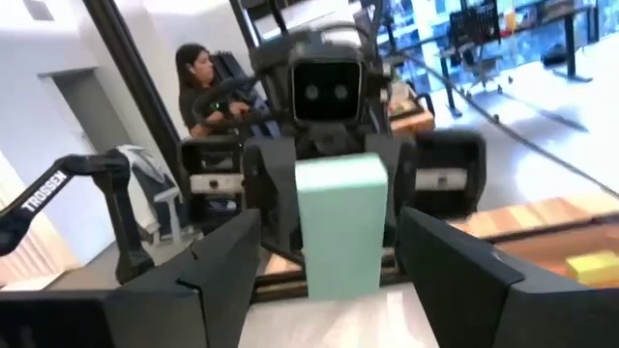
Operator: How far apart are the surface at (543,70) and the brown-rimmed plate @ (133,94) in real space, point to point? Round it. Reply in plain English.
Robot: This photo doesn't show any brown-rimmed plate.
Operator: Is the surface at (477,304) or is the surface at (454,152) the farther one from the camera? Reply in plain English.
Robot: Comparing how far the surface at (477,304) and the surface at (454,152) are from the camera, the farther is the surface at (454,152).
Operator: What is the direct line distance between the block @ (338,227) and the surface at (117,157)? Round it. Reply in plain English.
Robot: In the real scene, the block @ (338,227) and the surface at (117,157) are separated by 3 feet, point to point.
